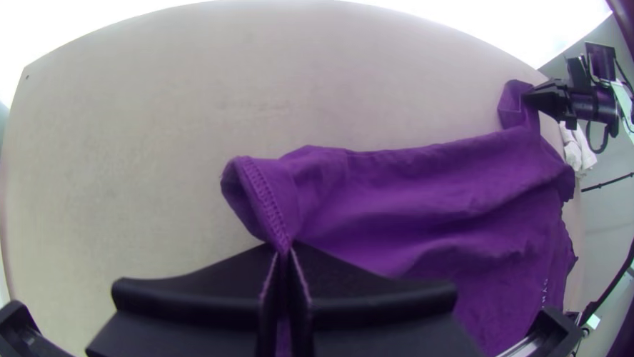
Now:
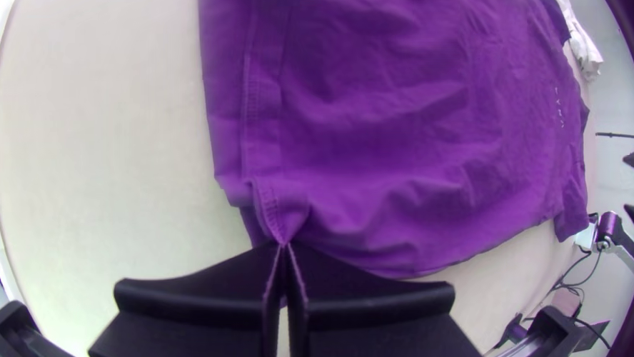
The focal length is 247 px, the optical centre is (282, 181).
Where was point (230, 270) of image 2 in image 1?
on the gripper
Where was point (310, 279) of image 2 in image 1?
on the gripper
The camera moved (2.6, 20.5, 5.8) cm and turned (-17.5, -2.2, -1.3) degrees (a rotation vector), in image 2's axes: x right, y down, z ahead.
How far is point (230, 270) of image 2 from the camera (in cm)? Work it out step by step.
In image 1: it moves with the camera, so can't triangulate
Depth by eye ~ 6.4 cm
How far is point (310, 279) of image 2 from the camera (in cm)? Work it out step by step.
In image 1: it moves with the camera, so can't triangulate
Depth by eye ~ 5.6 cm
